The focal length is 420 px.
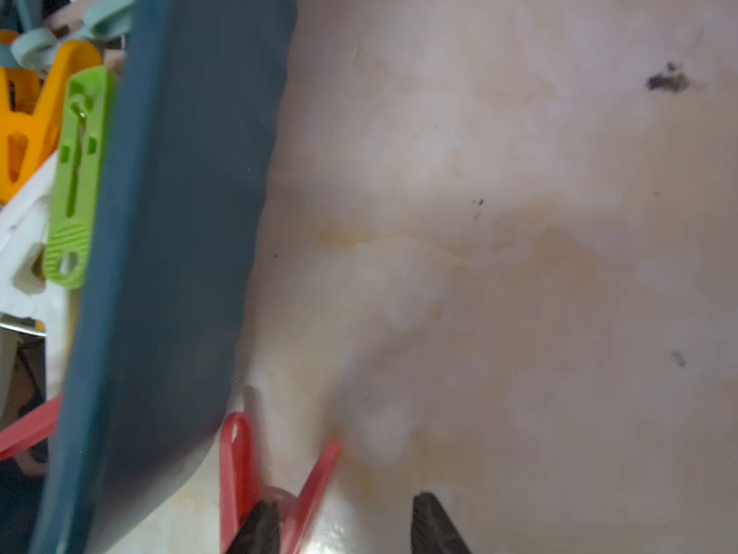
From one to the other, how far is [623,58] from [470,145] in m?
0.040

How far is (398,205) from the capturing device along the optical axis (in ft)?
0.379

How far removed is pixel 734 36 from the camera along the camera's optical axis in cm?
10.3

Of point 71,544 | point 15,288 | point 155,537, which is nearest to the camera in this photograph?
point 71,544

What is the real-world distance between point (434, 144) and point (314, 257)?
1.70 inches

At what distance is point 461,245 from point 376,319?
1.13 inches

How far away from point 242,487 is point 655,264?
117 mm

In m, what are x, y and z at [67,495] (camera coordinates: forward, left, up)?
(0.058, 0.044, -0.029)

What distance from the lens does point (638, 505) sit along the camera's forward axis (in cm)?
9.9

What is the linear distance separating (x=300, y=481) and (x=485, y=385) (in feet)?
0.183

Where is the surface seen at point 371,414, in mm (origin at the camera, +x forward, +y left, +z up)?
(113, 0, -34)

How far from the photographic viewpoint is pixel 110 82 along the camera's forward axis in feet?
0.358

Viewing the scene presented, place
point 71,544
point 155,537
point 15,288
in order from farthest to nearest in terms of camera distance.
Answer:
point 155,537 → point 15,288 → point 71,544

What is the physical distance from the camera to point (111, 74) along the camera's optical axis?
0.365ft

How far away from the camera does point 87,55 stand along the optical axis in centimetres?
11.4

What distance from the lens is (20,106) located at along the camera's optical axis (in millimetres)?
118

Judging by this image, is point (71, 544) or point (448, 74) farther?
point (448, 74)

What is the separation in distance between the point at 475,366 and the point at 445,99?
66 millimetres

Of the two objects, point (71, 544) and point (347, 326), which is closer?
point (71, 544)

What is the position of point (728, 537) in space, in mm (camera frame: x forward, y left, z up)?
(95, -79, -53)

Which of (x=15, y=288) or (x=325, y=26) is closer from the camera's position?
(x=15, y=288)

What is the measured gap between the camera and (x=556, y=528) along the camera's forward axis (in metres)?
0.102

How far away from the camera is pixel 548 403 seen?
10.5 centimetres
